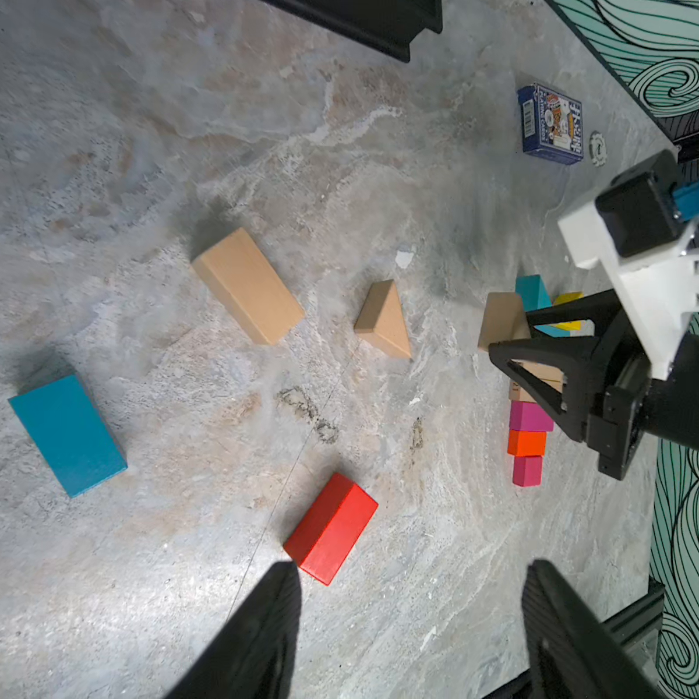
**Question:** After a horizontal flip of the picture, would the red block near (332, 525) sit further to the left or right than the pink cube near (526, 464)?
**Answer:** Right.

**Question:** After turning the image a quarter turn clockwise, would the red block near (332, 525) sit below or above the small teal block near (56, 411)?
**Answer:** Below.

**Question:** Which direction, left or right, is a sideways-moving arm going if it passes over the pink cube near (526, 464) before the small teal block near (56, 411)?
**Answer:** Left.

**Question:** A horizontal line sweeps up the photo from the bottom edge. Which of the small teal block near (56, 411) or the wooden block near (235, 270) does it touch first?
**Answer:** The small teal block.

